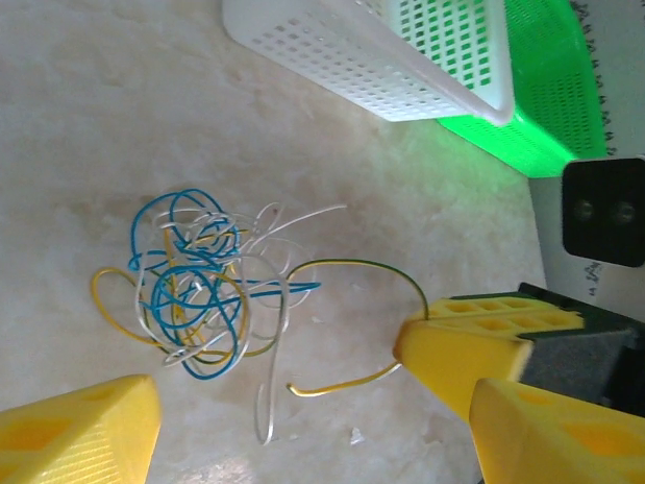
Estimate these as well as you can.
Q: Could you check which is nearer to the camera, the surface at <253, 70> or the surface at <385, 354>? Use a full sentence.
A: Of the surface at <253, 70> and the surface at <385, 354>, the camera is closer to the surface at <253, 70>.
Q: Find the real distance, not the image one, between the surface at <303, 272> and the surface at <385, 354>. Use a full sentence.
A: The direct distance between the surface at <303, 272> and the surface at <385, 354> works out to 4.3in.
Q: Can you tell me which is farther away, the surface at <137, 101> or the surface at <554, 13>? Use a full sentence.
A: Given the surface at <137, 101> and the surface at <554, 13>, the farther one from the lens is the surface at <554, 13>.
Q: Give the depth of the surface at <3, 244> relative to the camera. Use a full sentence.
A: The z-distance from the camera to the surface at <3, 244> is 7.1in.
